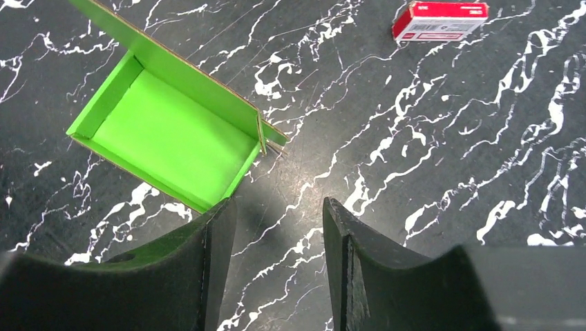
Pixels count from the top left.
Q: If this photo were cropped to just its right half, would most of the paper box @ (x=165, y=123) survive the crop?
A) no
B) yes
A: A
Q: If a hook dragged the small red carton @ (x=432, y=21) horizontally until it reached the nearer side edge of the picture, would it move left or right?
A) left
B) right
A: B
